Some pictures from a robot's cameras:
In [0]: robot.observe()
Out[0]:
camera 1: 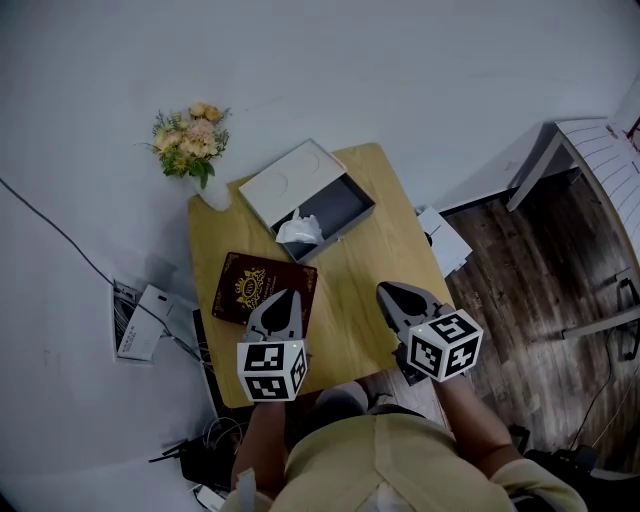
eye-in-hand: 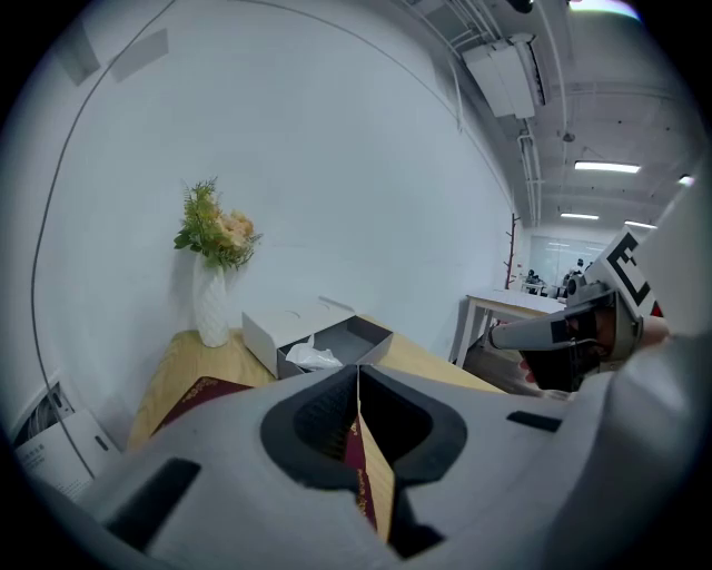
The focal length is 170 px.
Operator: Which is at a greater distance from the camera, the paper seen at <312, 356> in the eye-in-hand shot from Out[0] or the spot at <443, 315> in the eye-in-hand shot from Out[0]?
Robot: The spot at <443, 315> in the eye-in-hand shot from Out[0]
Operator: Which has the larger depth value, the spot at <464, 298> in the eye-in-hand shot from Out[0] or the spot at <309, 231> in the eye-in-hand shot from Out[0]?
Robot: The spot at <464, 298> in the eye-in-hand shot from Out[0]
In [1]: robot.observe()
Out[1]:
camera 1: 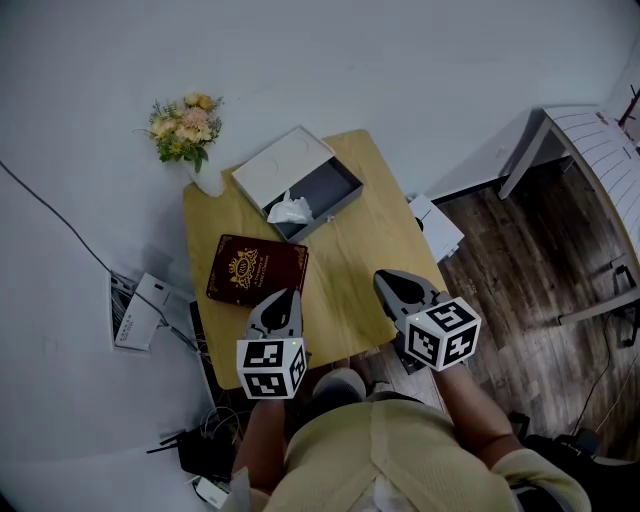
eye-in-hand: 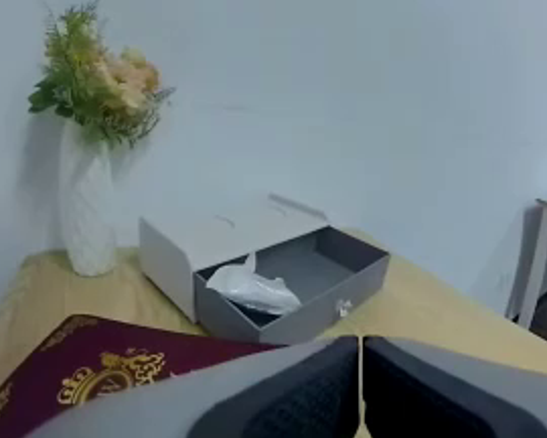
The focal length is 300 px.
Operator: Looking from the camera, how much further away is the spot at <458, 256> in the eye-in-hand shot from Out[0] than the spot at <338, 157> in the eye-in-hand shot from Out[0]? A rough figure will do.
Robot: Approx. 538 millimeters
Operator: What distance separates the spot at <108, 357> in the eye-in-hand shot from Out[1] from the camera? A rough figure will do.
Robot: Approx. 225 millimeters
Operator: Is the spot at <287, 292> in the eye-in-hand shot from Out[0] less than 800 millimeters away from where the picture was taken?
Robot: Yes
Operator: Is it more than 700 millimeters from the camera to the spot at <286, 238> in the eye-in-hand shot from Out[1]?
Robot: No
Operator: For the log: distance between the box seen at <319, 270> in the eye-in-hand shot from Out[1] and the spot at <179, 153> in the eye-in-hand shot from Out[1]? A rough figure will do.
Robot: Approx. 285 millimeters
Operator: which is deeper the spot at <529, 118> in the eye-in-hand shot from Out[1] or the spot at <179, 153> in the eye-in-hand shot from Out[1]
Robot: The spot at <529, 118> in the eye-in-hand shot from Out[1]
